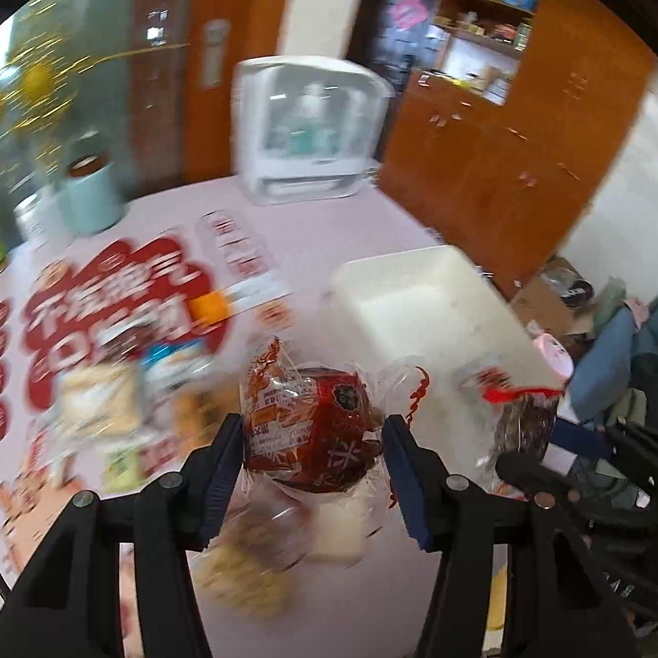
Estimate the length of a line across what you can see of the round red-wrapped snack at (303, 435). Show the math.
Real size ≈ 4.0 cm
Edges: (282, 482), (333, 369)
Size in the image = √((333 - 282)² + (482 - 369)²) = 124 px
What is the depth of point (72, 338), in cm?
33.7
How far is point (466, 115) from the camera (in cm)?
129.8
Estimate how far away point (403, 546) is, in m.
0.275
